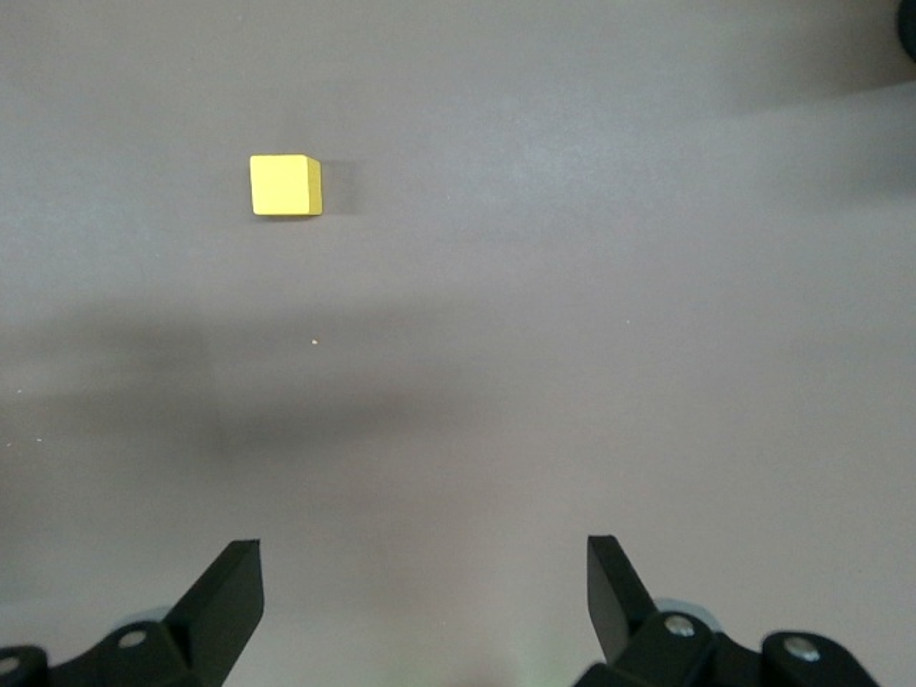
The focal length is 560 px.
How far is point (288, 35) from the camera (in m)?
0.495
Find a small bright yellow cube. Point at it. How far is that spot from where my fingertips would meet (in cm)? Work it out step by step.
Where the fingertips would meet: at (425, 547), depth: about 16.4 cm
Small bright yellow cube: at (284, 179), depth: about 47.2 cm
Forward = object depth - fingertip depth = 47.2 - 16.4 = 30.8 cm
Right of the fingertips: about -14.1 cm
Down from the fingertips: about -20.2 cm
Distance = sqrt(forward^2 + right^2 + down^2) = sqrt(30.8^2 + (-14.1)^2 + (-20.2)^2) = 39.4 cm
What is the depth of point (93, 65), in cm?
50.1
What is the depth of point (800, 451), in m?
0.574
